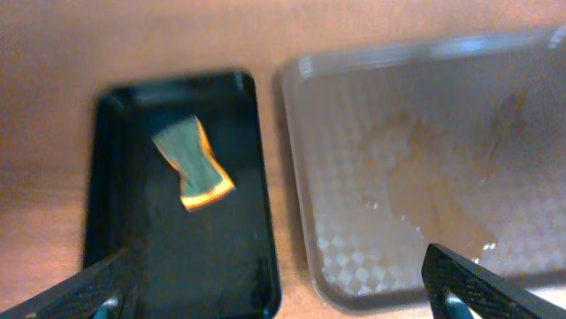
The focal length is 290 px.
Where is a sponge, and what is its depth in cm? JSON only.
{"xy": [181, 141], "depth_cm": 32.1}
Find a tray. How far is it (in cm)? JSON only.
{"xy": [209, 265], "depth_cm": 30.3}
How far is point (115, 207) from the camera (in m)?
0.324
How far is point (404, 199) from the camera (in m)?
0.320
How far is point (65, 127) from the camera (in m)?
0.365
